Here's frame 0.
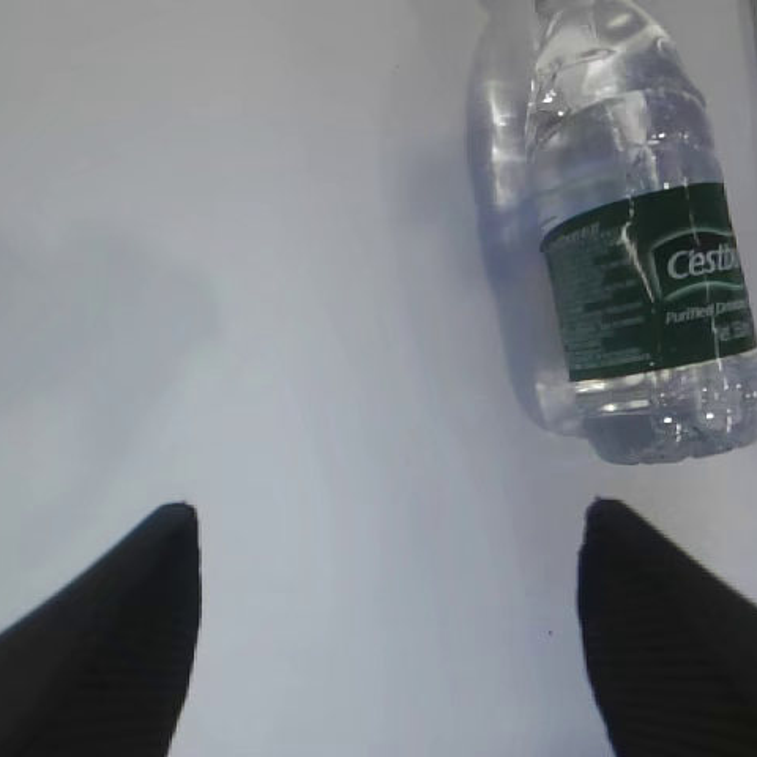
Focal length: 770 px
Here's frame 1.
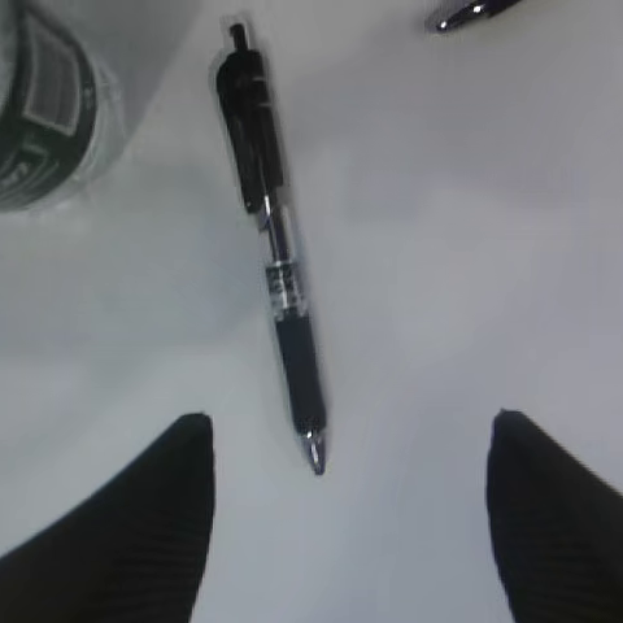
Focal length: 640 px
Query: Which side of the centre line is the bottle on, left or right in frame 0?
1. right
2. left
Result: 1
